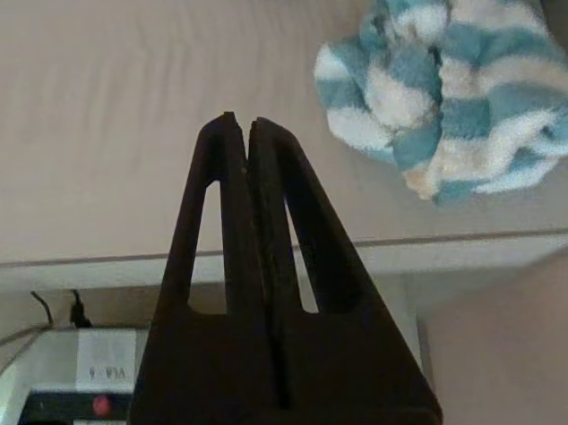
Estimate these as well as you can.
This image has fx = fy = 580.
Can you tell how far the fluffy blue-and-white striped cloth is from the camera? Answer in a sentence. The image puts the fluffy blue-and-white striped cloth at a depth of 409 mm.
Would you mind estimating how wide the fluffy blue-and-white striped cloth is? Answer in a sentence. The span of the fluffy blue-and-white striped cloth from edge to edge is 181 mm.
